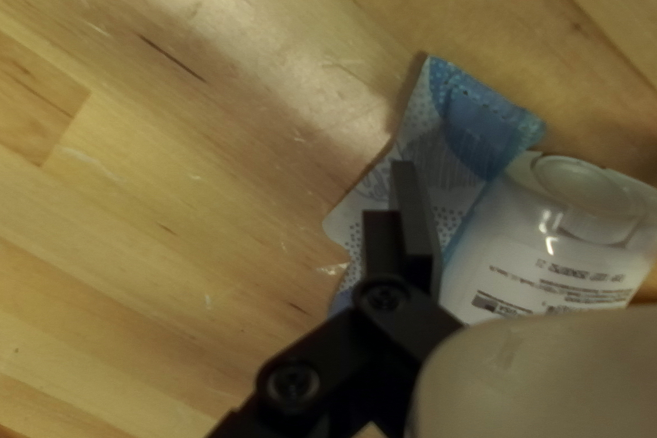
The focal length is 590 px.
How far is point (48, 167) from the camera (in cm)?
18.4
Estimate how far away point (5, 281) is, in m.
0.212
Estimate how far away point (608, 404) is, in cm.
6.7
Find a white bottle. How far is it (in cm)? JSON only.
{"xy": [570, 226], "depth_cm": 15.0}
